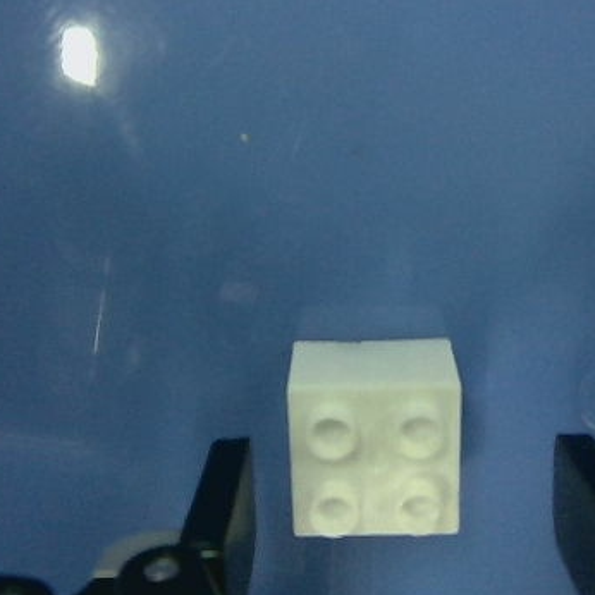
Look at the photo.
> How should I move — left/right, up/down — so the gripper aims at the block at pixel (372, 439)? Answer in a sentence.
For the TCP to aim directly at the block at pixel (372, 439), the required in-plane correction is 0.005 metres left and 0.005 metres up.
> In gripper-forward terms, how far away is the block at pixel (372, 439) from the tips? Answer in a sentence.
Ignoring sideways offset, the block at pixel (372, 439) is ahead of the fingertips along the gripper's pointing direction by 0.007 metres.
